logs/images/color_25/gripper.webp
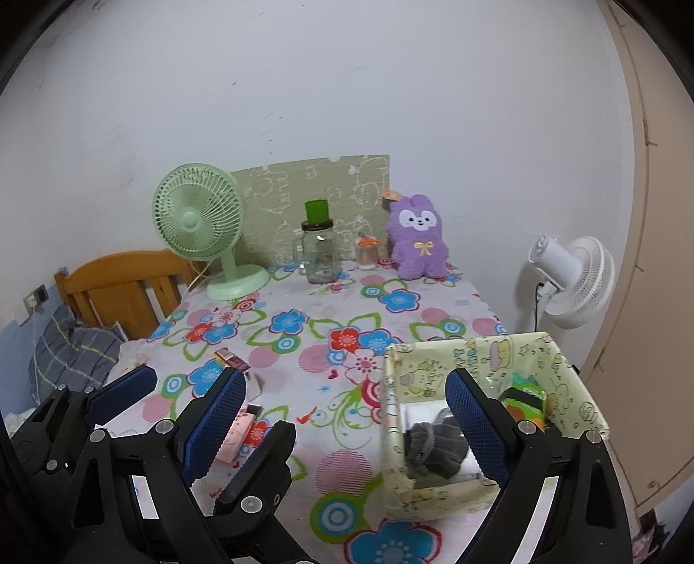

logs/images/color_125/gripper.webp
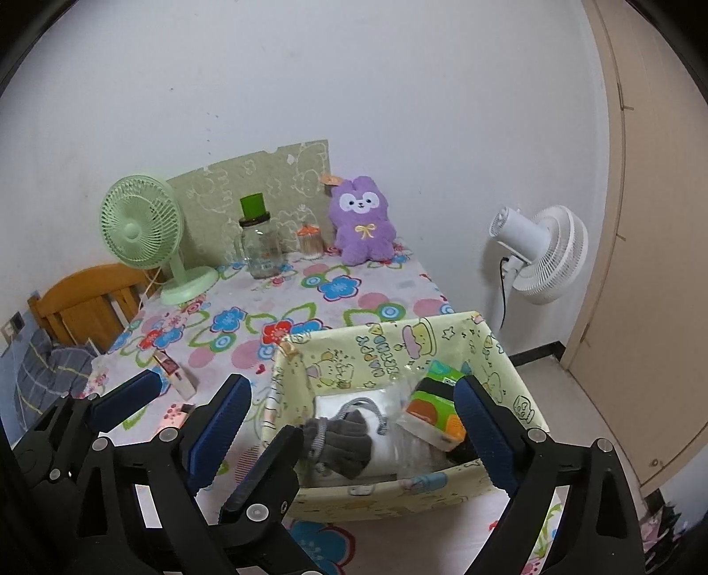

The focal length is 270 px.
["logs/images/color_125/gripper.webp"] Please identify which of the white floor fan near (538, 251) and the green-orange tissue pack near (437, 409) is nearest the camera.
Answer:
green-orange tissue pack
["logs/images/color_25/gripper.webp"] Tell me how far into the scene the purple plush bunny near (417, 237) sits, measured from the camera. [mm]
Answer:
578
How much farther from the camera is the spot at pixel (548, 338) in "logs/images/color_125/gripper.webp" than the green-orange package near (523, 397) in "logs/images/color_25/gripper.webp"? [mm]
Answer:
860
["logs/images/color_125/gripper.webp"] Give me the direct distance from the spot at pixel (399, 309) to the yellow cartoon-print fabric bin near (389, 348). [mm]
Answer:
190
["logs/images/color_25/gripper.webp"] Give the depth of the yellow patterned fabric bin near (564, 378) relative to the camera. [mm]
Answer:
190
